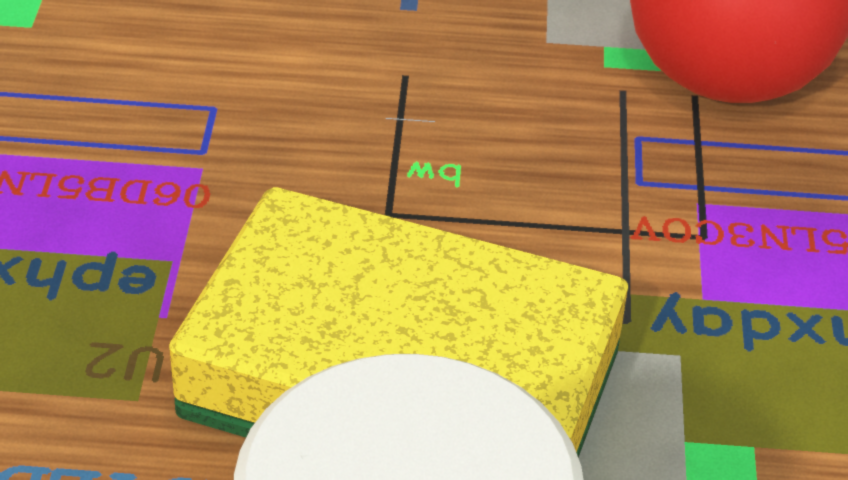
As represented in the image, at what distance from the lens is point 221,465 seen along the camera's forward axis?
0.455 m

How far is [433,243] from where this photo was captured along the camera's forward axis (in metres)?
0.478

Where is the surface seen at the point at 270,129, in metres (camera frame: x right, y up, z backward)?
(-0.047, 0.034, -0.552)

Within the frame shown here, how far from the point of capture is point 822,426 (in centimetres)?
47.2

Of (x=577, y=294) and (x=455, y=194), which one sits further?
(x=455, y=194)

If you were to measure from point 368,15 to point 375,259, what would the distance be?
0.148 metres

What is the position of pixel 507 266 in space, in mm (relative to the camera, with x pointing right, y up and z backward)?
(22, -7, -472)

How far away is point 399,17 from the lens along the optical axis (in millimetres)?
597

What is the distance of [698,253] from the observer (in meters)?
0.518

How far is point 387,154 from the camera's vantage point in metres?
0.546

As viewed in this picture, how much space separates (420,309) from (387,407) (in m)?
0.163

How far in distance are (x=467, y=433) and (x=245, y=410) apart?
0.553ft

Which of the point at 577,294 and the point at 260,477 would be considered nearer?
the point at 260,477

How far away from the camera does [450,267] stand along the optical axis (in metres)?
0.471

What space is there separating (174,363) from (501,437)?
0.175 metres

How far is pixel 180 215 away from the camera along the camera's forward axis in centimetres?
52.3

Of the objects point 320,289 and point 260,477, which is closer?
point 260,477

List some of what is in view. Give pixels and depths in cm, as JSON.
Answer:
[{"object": "sponge", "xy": [384, 300], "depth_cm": 46.1}]
